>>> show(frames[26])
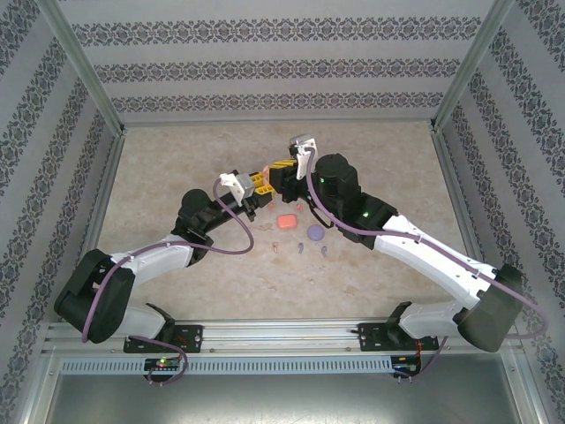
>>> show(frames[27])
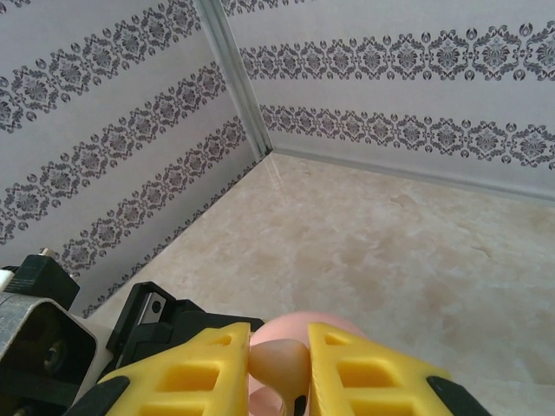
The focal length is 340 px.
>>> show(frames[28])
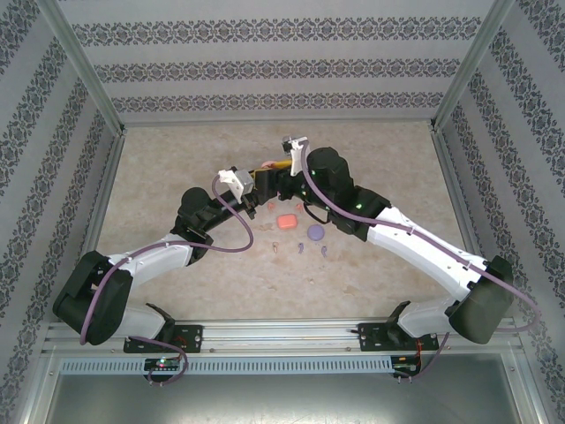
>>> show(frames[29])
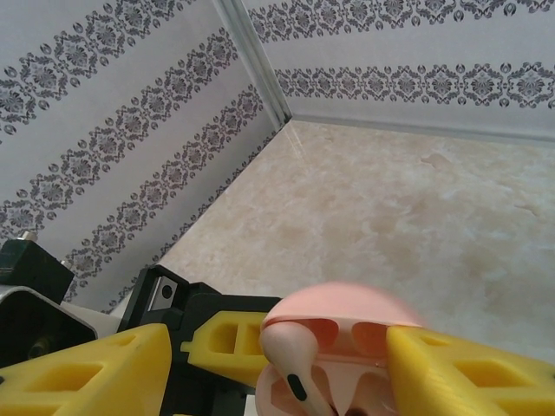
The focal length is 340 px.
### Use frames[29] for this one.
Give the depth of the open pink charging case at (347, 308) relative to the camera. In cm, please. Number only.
8.9

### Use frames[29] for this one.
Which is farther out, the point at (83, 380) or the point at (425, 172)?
point at (425, 172)

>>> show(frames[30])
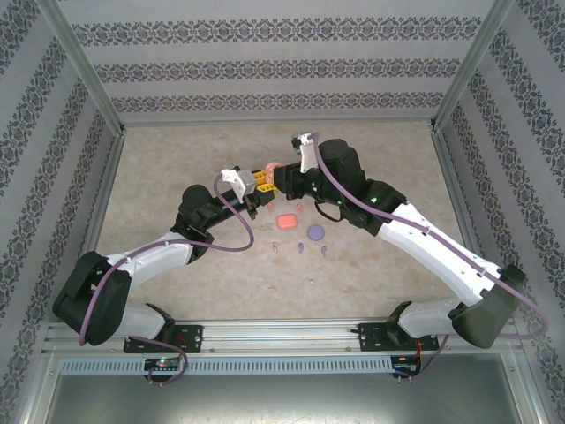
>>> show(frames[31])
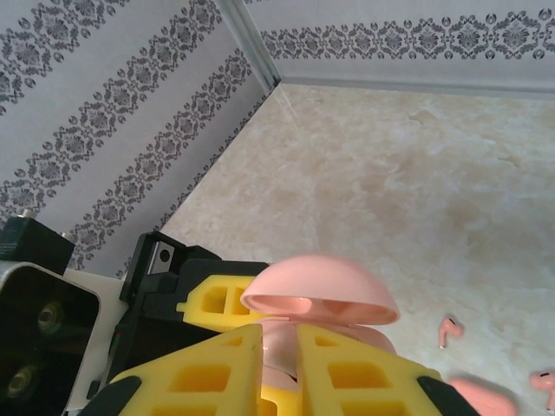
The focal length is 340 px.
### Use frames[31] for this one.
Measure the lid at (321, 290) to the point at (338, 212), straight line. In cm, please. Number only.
42.7

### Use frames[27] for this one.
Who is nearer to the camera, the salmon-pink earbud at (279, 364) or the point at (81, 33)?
salmon-pink earbud at (279, 364)

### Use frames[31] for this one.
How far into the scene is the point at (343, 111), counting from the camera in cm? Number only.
64.0

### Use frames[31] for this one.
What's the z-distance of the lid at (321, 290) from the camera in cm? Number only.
9.6

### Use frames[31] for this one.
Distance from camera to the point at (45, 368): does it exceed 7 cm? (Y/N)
Y

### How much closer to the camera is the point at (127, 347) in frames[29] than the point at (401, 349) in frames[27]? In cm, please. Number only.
32.7

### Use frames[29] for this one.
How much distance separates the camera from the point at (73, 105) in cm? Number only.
55.1

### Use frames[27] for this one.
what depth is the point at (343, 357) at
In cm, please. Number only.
7.1

